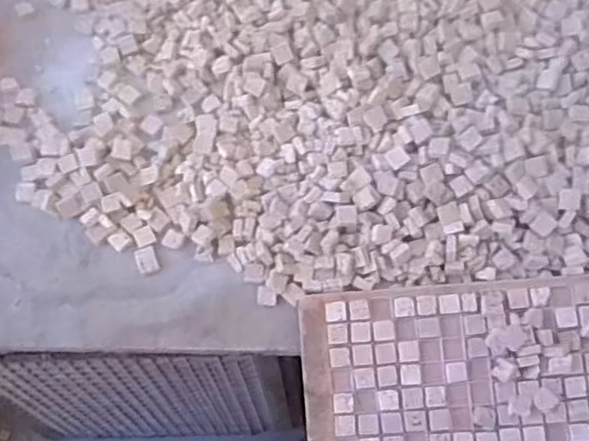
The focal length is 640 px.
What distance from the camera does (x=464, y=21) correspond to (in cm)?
55.2

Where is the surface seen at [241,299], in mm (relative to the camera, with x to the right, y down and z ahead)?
(-42, 64, 505)

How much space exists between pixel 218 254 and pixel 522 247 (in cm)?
23.7

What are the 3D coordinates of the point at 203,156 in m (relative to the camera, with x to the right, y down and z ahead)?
(-0.075, -0.051, 0.549)

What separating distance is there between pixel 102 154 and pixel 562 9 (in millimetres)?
400

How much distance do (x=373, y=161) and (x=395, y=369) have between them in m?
0.17

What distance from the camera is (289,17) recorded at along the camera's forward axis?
0.58m

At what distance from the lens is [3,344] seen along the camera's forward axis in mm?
508

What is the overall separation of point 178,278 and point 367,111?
20.3 centimetres

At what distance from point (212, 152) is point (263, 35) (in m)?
0.11

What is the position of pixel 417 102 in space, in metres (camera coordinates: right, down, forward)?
(0.099, -0.092, 0.535)

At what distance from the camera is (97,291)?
0.52 metres

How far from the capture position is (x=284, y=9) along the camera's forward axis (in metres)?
0.58

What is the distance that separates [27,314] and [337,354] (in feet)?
0.83

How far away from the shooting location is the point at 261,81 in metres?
0.56

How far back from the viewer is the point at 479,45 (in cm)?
54.1

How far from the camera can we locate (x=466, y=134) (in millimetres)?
508

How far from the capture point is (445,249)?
48.6 cm
